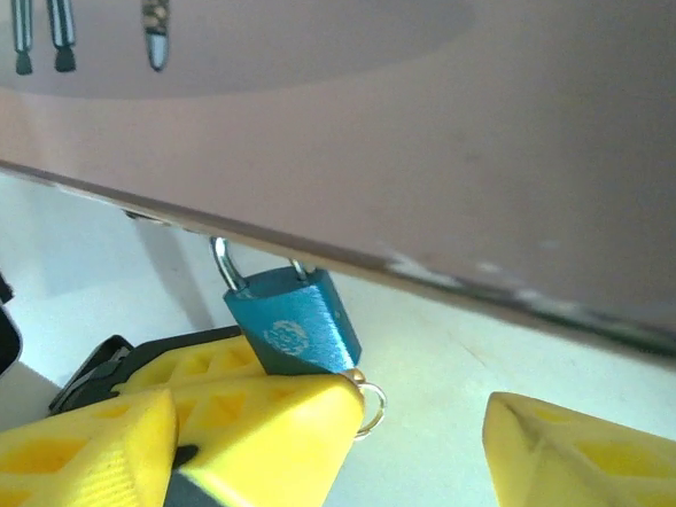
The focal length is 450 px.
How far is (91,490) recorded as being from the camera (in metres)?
0.057

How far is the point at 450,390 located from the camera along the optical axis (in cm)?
13.4

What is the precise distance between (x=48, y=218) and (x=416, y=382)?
0.839 feet

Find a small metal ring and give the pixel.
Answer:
[371, 408]

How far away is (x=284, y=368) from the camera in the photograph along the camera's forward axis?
0.348ft

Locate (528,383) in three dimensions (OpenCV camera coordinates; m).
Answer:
(0.050, 0.034, 0.120)

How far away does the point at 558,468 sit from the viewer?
0.066m

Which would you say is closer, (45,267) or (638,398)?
(638,398)

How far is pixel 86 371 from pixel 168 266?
73 mm

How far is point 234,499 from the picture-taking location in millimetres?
88

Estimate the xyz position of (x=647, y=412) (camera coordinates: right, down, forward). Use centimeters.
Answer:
(7.1, 3.6, 10.5)

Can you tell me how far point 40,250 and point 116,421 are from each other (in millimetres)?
281

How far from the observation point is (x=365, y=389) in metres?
0.152

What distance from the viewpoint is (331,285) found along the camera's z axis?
10.0 cm

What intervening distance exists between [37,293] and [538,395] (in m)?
0.330

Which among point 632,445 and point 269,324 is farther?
point 269,324

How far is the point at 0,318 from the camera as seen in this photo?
4.67 inches

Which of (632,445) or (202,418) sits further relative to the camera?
(202,418)
